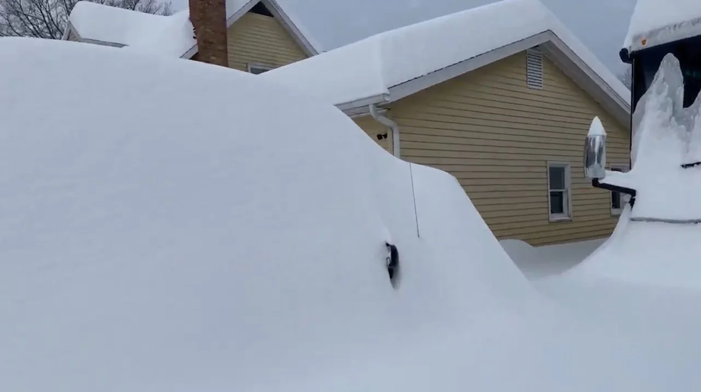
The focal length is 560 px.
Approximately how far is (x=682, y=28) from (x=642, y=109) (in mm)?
1339

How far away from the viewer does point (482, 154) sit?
11.1m

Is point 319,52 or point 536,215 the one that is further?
point 319,52

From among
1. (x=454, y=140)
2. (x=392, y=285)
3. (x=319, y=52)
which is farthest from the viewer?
(x=319, y=52)

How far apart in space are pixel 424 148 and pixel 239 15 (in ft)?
29.0

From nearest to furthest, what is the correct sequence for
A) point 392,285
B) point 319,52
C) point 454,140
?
point 392,285 → point 454,140 → point 319,52

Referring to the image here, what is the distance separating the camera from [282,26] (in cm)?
1795

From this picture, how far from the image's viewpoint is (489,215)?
36.4 ft

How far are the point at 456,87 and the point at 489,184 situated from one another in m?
2.08

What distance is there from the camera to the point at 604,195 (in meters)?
14.0

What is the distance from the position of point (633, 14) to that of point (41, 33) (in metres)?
28.7

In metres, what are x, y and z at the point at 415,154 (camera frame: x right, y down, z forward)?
(1.15, -0.72, 9.80)

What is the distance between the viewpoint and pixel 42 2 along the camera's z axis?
28219mm

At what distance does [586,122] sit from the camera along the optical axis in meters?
13.5

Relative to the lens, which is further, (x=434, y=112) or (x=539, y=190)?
(x=539, y=190)

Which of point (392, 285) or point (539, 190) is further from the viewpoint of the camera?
point (539, 190)

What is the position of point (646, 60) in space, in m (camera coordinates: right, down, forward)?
(4.84, -2.22, 9.16)

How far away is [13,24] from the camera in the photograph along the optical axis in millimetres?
28641

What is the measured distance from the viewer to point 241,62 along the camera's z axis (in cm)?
1664

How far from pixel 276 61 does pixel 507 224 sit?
9.62 m

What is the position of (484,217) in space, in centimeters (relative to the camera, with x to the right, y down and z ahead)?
(264, 42, 1098)

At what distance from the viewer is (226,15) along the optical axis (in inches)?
603

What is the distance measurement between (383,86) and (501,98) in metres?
3.81
